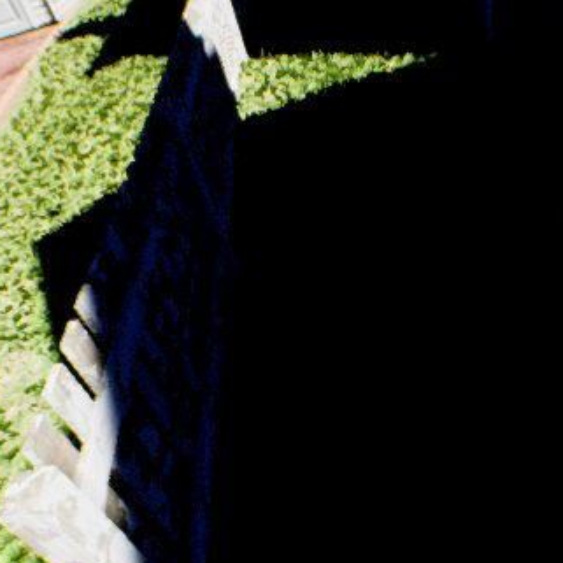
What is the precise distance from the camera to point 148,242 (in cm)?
267

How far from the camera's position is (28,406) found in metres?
4.75

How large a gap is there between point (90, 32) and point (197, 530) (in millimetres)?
13178

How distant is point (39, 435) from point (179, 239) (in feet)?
6.22

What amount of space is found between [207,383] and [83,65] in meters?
10.2

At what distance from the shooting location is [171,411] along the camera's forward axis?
2.47 m

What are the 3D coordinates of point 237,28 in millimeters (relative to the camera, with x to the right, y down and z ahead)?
(-561, -3360, 8335)

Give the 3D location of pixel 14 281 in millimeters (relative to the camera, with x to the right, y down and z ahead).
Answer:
(-2752, 55, 6096)

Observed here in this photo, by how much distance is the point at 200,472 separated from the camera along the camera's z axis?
2.52m

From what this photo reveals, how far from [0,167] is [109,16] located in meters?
6.84

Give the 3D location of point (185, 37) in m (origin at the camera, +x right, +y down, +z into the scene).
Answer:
(-0.77, -1.96, 5.06)

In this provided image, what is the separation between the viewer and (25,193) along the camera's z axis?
7442 mm

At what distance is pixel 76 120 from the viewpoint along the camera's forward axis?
29.2ft

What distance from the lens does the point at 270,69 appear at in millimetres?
8113

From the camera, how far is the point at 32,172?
794 cm

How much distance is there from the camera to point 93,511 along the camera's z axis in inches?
59.3
